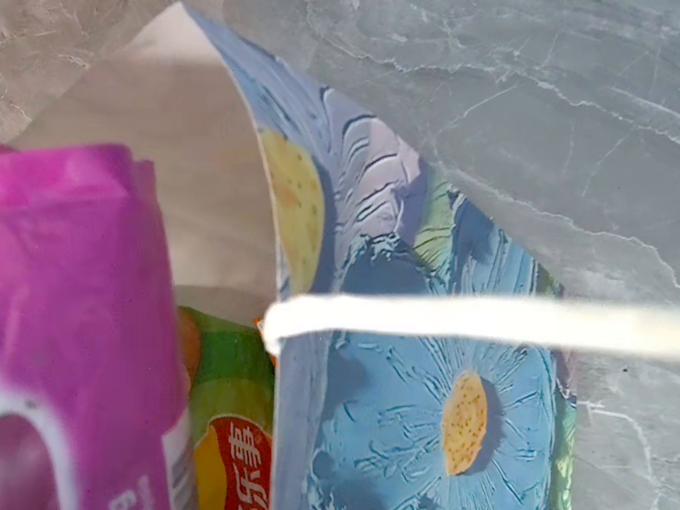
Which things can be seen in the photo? A floral-patterned bag, a purple package, a green snack packet with a red and yellow logo, a white strip and a grey marbled surface.
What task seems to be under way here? Packaged goods seem to be being packed into or taken out of a bag.
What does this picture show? An open bag with a blue floral design lies on a grey marbled surface, with a purple package and a green snack packet at its opening and a white strip crossing over it.
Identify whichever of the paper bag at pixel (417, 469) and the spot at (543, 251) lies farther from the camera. spot at (543, 251)
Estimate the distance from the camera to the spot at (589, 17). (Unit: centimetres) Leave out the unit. 43.5
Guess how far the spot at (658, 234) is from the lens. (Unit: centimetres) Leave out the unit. 37.6
